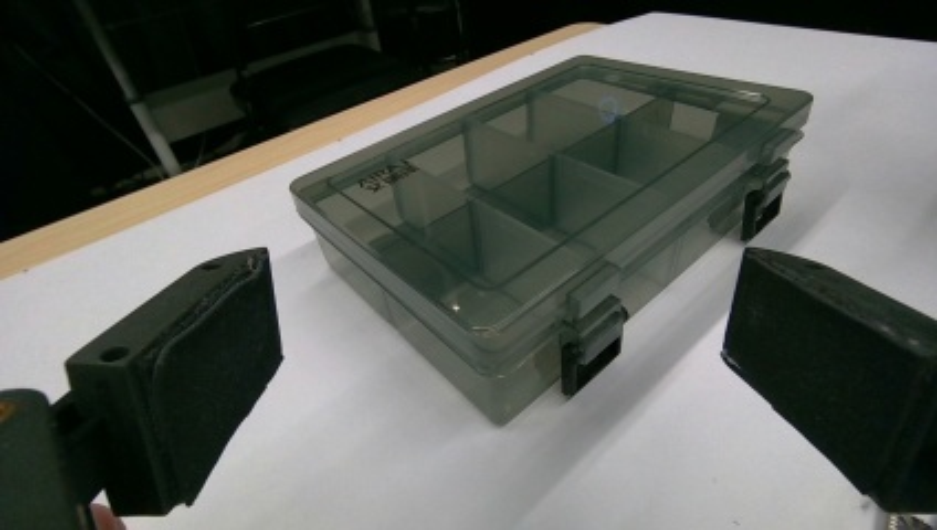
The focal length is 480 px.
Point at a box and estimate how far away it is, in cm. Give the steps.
Position in the image: (553, 208)
Edges: (377, 310), (805, 121)
Apparent size = sqrt((805 - 377)^2 + (310 - 121)^2) = 468 px
Actual size: about 20.5 cm
Distance from the camera = focal length * actual size / apparent size = 480 * 20.5 / 468 = 21.0 cm
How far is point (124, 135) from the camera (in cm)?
142.5
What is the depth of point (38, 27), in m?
1.235
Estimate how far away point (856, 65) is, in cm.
35.5
